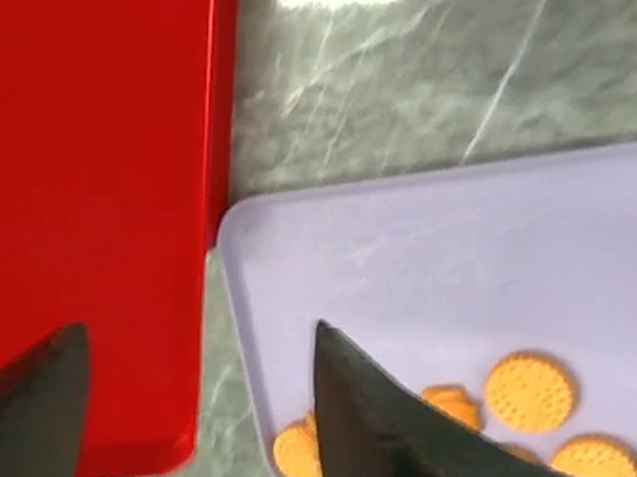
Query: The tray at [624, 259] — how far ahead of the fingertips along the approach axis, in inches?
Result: 6.5 inches
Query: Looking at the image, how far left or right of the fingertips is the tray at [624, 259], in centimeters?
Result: Right 21.9 centimeters
